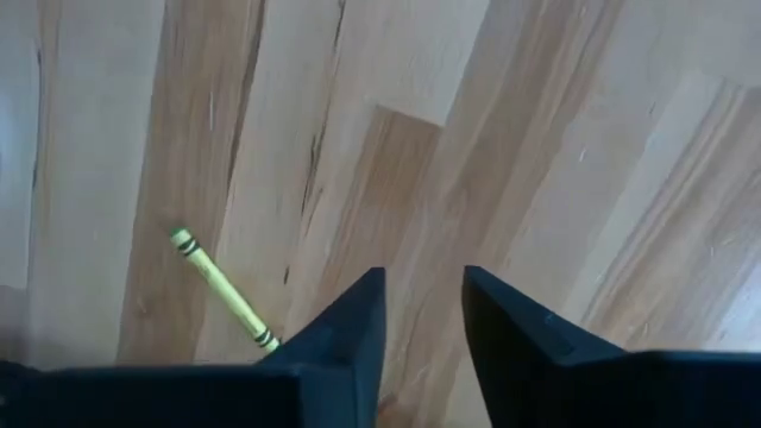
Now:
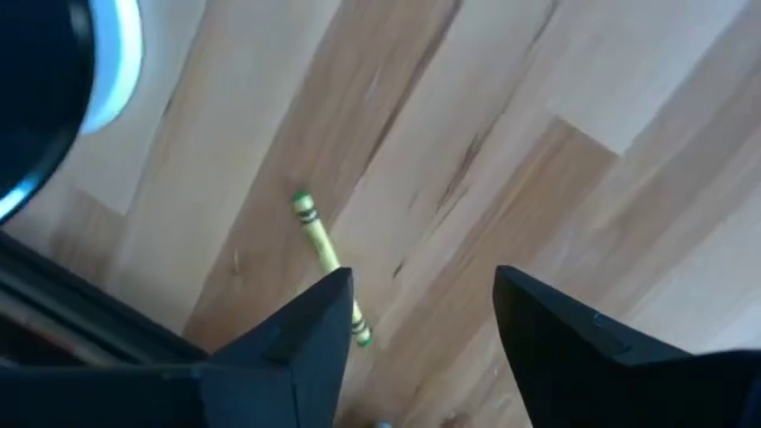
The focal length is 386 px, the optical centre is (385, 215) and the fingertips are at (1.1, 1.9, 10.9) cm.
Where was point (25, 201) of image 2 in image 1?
out of view
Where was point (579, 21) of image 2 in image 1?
[369, 14]
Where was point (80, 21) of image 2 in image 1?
out of view
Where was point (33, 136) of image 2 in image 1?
out of view
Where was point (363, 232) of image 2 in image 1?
[245, 247]
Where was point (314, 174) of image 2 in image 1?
[185, 204]
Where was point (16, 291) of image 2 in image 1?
out of view
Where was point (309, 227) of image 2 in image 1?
[191, 258]
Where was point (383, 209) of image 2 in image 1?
[255, 222]
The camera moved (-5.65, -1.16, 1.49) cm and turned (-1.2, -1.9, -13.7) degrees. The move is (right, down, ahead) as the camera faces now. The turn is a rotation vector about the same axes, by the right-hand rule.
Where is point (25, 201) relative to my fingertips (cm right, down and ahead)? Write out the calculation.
Match in image 1: out of view, so can't triangulate
Depth by eye: about 11.9 cm
Right of the camera: about -11.3 cm
Down from the camera: about -0.5 cm
Offset = (right, down, depth) - fingertips = (-11.3, -0.5, 11.9) - (1.1, 1.9, 10.9) = (-12.4, -2.4, 1.0) cm
Between the fingers? no
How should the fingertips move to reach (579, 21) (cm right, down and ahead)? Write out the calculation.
Match in image 1: (369, 14)
Lens distortion: small
Without the rotation = (369, 14) rotated by (1.2, 1.9, 13.7) degrees = (431, 7)
Disparity in x = 431 - 579 = -148 px
Pixels from centre = 431 - 385 = 46 px
Depth = (focal length * move right - pixels from centre * move ahead) / disparity = (386 * (-5.65) - 46 * 1.49) / (-148) = (-2180.9 - 68.54) / (-148) = -2249.44 / (-148) = 15.2 cm
Right of the camera = (x - centre x) * depth / focal length = (579 - 385) * 15.2 / 386 = 7.6 cm
Down from the camera = (y - centre y) * depth / focal length = (21 - 215) * 15.2 / 386 = -7.6 cm
Offset = (right, down, depth) - fingertips = (7.6, -7.6, 15.2) - (1.1, 1.9, 10.9) = (6.5, -9.5, 4.3) cm
Between the fingers? no
